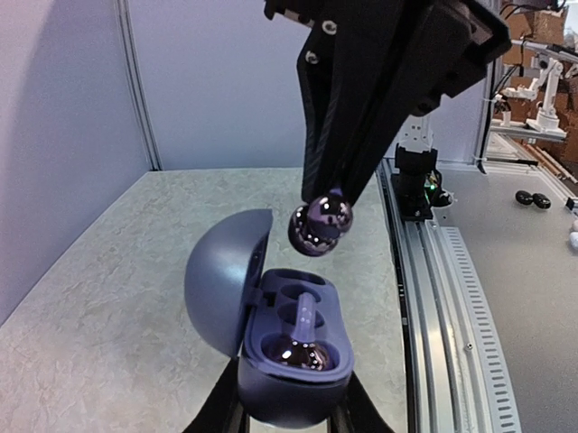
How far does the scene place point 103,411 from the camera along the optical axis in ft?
0.952

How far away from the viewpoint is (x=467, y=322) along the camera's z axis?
14.44 inches

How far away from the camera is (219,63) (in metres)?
0.773

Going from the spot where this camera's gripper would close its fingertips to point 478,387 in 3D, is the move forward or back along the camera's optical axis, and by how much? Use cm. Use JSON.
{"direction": "forward", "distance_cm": 19.0}

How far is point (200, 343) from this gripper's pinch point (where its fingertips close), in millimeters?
345

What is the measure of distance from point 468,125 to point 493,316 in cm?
57.8

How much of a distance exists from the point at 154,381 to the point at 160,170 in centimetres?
79.5

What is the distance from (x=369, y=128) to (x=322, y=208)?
28 millimetres

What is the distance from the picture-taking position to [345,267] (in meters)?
0.498

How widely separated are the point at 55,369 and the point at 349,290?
1.578ft

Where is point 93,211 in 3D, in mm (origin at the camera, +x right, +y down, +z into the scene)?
(-513, -3, 710)

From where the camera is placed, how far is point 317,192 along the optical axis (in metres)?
0.090

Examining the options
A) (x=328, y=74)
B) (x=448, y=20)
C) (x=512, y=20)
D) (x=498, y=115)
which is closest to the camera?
(x=448, y=20)

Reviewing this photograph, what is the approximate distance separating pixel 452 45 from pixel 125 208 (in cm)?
80.8

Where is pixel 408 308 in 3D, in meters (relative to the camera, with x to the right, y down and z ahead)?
(0.179, 0.140, 0.411)

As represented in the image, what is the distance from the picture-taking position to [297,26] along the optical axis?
0.679 metres

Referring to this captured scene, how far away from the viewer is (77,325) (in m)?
0.412

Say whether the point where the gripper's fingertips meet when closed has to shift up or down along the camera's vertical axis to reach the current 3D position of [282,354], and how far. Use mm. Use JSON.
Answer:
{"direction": "up", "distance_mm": 22}

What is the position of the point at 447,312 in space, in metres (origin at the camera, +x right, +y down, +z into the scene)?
(0.235, 0.146, 0.391)

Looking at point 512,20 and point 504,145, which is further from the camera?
point 504,145

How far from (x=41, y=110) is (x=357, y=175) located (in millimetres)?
739

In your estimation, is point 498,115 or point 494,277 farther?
point 498,115

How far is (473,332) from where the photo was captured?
0.351 metres

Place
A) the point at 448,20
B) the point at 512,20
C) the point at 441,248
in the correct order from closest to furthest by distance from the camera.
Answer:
the point at 448,20 → the point at 441,248 → the point at 512,20

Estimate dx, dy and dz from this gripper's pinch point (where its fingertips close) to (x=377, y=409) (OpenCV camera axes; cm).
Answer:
(10.4, 17.1, 19.8)

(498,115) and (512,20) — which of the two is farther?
(498,115)

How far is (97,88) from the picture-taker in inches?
26.89
